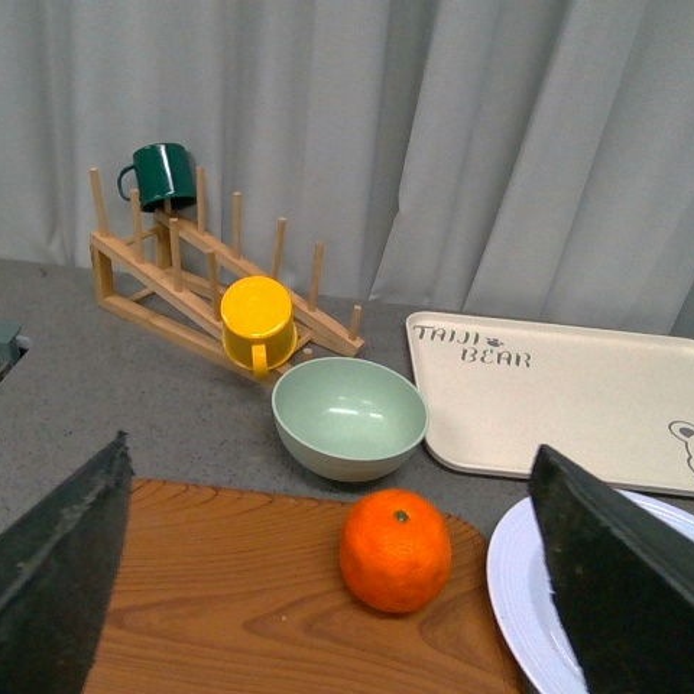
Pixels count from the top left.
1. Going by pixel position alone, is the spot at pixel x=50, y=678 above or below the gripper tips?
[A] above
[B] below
B
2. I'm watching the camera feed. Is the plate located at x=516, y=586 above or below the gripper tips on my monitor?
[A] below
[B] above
A
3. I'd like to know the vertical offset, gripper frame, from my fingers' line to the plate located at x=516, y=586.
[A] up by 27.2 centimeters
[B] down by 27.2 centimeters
B
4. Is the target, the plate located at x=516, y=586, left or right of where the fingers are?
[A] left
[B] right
B
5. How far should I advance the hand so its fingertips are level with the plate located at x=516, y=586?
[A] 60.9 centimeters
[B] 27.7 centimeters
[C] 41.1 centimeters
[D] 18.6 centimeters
D
